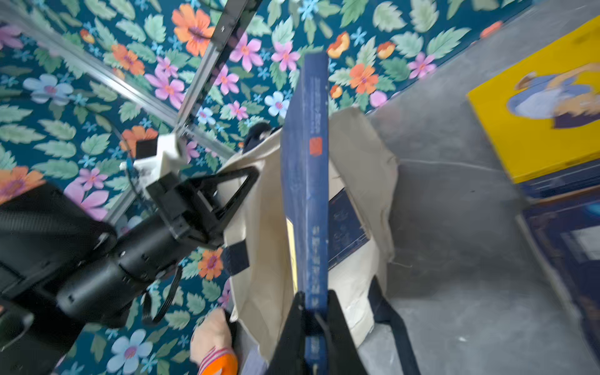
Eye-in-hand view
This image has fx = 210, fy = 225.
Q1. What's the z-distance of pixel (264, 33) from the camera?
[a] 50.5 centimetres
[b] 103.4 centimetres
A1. a

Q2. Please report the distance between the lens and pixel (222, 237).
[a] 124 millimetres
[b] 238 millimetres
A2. b

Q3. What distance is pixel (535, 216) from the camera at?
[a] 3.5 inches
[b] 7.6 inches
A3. b

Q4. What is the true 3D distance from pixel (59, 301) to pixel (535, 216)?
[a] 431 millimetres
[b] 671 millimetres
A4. a

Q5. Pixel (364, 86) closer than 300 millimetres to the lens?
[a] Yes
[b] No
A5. b

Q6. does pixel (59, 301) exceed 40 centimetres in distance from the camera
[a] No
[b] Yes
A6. a

